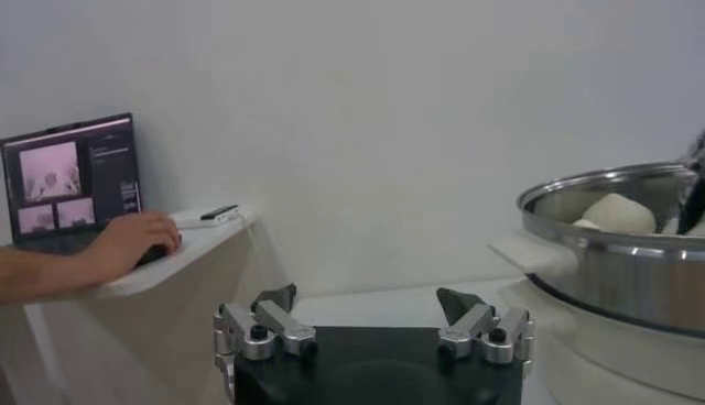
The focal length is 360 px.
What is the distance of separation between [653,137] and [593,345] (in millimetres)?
484

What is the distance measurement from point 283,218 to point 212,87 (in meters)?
0.300

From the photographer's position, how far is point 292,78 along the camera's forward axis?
2.281 feet

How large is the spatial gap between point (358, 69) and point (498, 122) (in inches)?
10.75

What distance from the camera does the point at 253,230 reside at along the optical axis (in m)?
0.773

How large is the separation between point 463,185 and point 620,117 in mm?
286

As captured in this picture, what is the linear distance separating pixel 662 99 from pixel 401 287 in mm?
562

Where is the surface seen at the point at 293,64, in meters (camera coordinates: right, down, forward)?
(-0.116, -0.266, 0.690)

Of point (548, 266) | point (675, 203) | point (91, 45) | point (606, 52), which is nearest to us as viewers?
point (548, 266)

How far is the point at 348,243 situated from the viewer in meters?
0.743

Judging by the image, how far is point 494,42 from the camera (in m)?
0.627

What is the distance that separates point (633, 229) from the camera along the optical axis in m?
0.410

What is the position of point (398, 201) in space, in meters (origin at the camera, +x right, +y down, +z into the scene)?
(0.086, -0.004, 0.709)

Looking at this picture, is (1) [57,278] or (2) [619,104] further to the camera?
(2) [619,104]

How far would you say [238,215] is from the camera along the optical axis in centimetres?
72.8

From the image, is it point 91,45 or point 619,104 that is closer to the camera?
point 619,104

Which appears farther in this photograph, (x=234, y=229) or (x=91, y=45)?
(x=91, y=45)

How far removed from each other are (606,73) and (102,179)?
98.3 cm

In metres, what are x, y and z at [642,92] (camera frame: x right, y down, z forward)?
(0.487, -0.187, 0.605)

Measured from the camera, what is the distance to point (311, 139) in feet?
2.338

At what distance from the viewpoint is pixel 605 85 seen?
0.612 metres

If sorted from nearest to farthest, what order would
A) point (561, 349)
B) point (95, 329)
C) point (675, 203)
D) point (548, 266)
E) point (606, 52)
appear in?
point (548, 266) → point (561, 349) → point (675, 203) → point (606, 52) → point (95, 329)

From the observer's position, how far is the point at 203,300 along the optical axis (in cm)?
83.3
